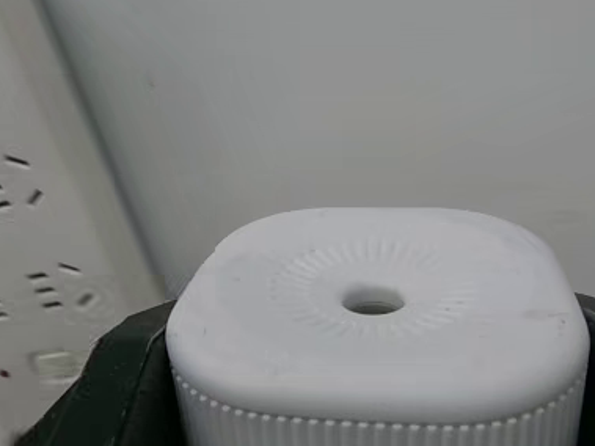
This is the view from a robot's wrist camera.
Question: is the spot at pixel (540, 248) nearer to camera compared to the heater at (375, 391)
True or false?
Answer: False.

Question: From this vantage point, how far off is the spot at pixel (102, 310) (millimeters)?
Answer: 214 mm.

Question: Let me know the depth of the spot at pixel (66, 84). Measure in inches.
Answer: 7.6 in.

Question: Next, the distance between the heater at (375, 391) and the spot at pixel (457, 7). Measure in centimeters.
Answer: 15.9 cm.

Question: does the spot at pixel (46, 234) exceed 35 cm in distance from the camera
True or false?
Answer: False.

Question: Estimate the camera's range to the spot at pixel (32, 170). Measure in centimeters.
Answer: 19.5 cm.

